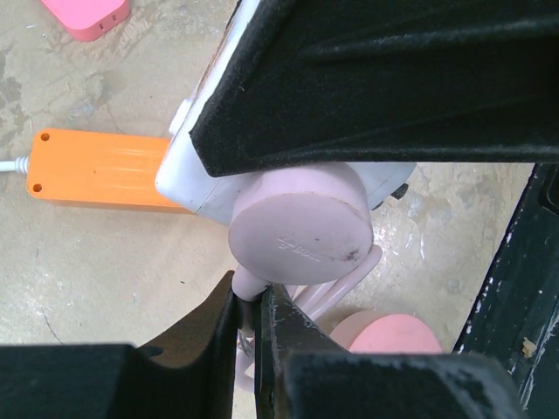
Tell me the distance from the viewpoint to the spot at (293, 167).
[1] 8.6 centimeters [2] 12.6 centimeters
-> 1
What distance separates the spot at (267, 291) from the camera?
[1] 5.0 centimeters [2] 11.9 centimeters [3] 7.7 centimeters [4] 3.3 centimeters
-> 2
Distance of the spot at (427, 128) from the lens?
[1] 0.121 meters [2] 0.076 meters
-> 2
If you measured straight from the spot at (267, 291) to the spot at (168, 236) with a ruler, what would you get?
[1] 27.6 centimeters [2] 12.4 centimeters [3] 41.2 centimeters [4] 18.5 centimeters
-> 4
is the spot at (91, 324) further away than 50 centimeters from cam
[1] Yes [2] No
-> 2
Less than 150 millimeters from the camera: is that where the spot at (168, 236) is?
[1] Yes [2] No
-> 2
